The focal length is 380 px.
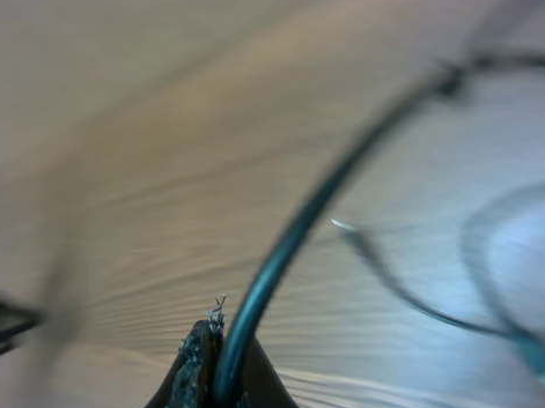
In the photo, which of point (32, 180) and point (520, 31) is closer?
point (520, 31)

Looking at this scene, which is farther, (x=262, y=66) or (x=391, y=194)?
(x=262, y=66)

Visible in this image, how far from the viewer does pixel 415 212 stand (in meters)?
0.31

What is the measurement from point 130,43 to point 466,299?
0.45 meters

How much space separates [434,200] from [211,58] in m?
0.34

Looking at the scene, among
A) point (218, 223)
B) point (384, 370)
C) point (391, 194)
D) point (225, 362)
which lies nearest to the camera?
point (225, 362)

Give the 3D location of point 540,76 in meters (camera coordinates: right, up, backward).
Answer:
(0.188, 0.090, -0.285)

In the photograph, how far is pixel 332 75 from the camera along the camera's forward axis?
1.252 feet

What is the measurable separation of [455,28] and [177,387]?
0.36 metres

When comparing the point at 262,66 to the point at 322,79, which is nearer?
the point at 322,79

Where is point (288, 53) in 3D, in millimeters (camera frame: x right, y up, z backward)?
(17, 167, -420)

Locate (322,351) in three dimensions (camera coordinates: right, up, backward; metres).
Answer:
(0.042, -0.127, -0.328)

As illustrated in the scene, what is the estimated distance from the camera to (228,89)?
0.46 meters

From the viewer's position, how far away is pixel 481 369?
266mm

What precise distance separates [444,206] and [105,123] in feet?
1.78

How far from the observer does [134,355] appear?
457 mm

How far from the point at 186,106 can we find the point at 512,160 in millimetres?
373

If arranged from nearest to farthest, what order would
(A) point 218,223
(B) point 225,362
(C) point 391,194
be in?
1. (B) point 225,362
2. (C) point 391,194
3. (A) point 218,223

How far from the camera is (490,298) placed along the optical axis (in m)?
0.27

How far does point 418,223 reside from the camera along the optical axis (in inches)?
12.13

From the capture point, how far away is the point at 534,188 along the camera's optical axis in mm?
273

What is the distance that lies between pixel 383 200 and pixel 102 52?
0.40 m

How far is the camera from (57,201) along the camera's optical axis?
663mm
